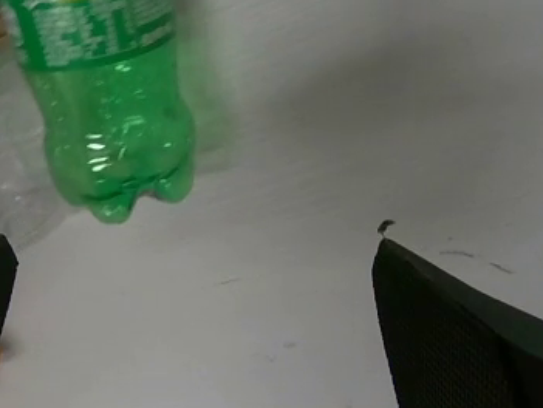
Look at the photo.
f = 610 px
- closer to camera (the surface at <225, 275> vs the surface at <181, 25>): surface at <181, 25>
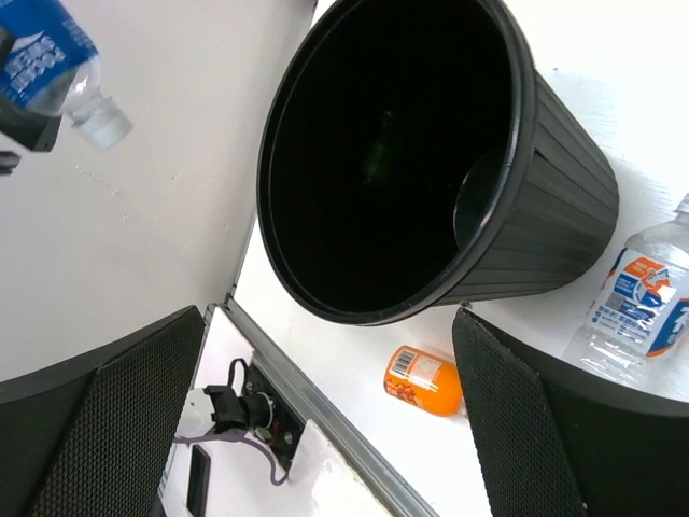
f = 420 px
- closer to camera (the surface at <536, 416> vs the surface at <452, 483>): surface at <536, 416>
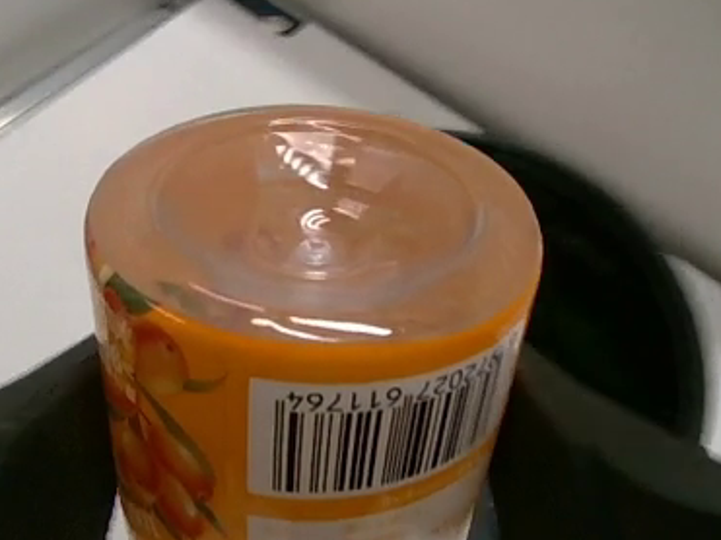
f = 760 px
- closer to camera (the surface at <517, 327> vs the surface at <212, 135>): surface at <517, 327>
